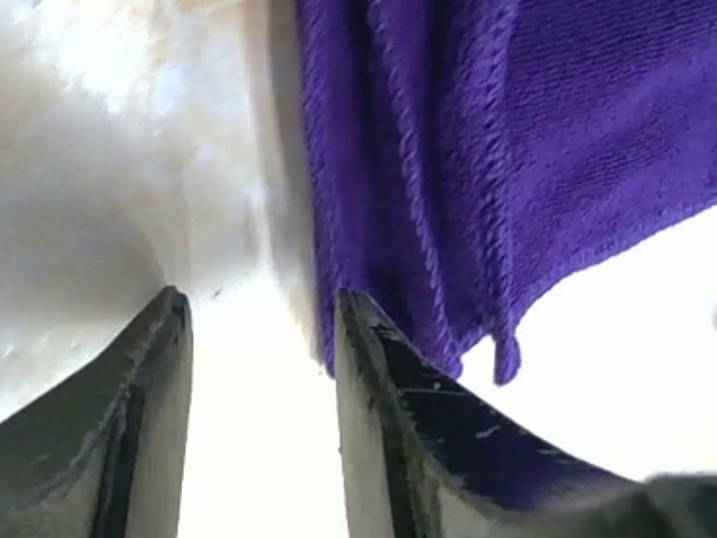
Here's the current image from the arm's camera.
Checking the surface at (645, 45) against the surface at (120, 137), the farther from the camera turns out to be the surface at (645, 45).
The estimated depth of the surface at (600, 255) from the camera is 8 in.
The distance from the camera to the surface at (702, 63) is 8 in.
From where the picture was taken, the surface at (694, 433) is about 14 in away.
The surface at (315, 386) sits 7 in from the camera.
Relative to the camera, the surface at (667, 173) sits at a depth of 8 in.
